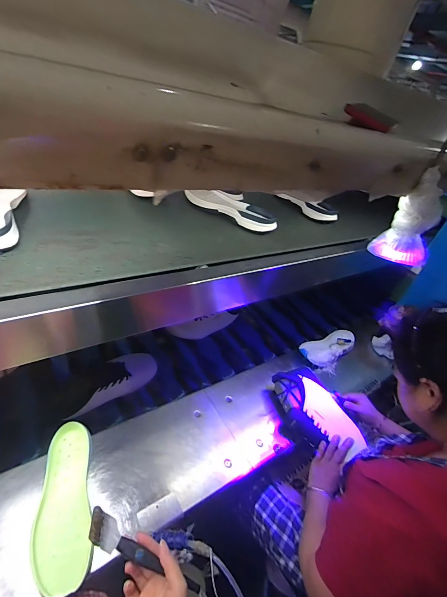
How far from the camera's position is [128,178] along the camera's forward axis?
24.7 centimetres

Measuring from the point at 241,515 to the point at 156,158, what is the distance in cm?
104.7

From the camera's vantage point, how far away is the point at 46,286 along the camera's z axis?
0.451 meters

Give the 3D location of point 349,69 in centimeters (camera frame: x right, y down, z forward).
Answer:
(36.0, -66.3, 85.5)

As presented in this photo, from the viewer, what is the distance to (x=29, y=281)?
1.502 ft

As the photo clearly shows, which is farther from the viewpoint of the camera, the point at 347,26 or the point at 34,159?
the point at 347,26

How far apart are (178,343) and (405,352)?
73.5 centimetres

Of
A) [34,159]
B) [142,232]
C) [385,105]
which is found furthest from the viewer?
[385,105]

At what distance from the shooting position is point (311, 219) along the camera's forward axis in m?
1.050

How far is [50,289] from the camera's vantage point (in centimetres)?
44.7

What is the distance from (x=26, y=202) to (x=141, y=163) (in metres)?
0.575

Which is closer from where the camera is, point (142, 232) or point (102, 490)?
point (102, 490)

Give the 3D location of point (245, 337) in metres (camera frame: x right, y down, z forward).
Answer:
(0.089, 0.164, 1.268)

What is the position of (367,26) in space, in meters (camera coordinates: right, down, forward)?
(0.399, -0.761, 0.826)

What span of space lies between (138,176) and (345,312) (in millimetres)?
1295

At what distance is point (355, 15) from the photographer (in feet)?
2.722

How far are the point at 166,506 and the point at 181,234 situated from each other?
2.089 feet

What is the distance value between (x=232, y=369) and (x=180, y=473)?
37.3 centimetres

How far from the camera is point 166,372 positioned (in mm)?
985

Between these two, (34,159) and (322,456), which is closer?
(34,159)

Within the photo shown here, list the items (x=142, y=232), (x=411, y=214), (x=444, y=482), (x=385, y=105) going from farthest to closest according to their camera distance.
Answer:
(x=385, y=105) → (x=142, y=232) → (x=411, y=214) → (x=444, y=482)

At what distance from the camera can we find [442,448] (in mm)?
582

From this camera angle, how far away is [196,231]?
816mm
